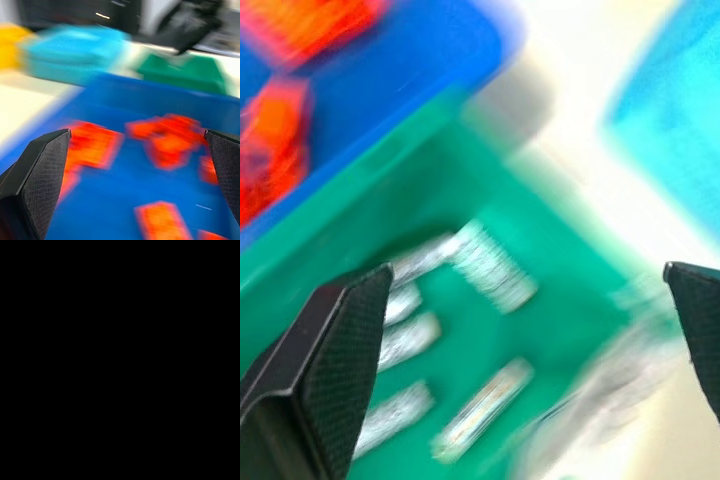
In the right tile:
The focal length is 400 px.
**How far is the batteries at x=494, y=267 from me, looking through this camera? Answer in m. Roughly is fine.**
0.20 meters.

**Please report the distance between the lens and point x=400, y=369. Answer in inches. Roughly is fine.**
7 inches.

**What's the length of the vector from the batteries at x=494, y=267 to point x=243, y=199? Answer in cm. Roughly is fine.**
12 centimeters.

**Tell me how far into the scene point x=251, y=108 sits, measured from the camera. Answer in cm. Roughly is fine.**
19 centimeters.

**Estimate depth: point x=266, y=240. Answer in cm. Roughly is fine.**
12 centimeters.

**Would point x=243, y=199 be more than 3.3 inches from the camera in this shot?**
Yep.

